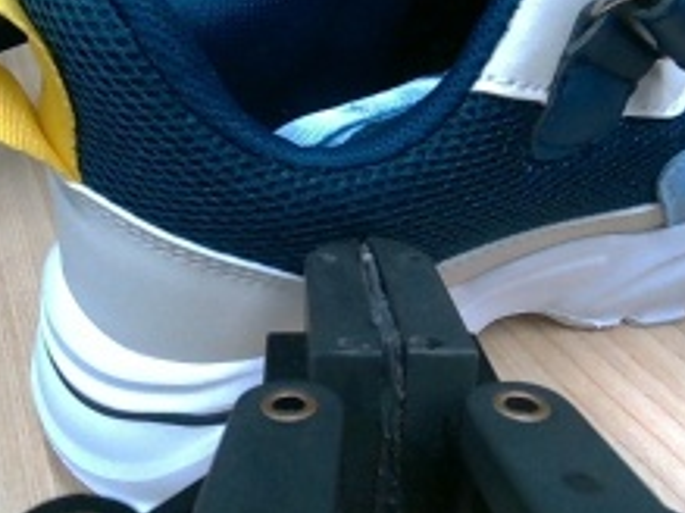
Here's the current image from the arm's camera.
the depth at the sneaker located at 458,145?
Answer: 0.121m
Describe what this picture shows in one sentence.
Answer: A dark blue mesh sneaker with a thick white sole and a yellow loop sits on a light wooden surface, with a black gripper in front of it.
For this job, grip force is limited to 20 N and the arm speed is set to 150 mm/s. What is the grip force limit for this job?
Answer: The grip force limit is 20 N.
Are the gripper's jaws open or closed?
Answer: The gripper's jaws are closed.
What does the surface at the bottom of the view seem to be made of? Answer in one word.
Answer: Wood
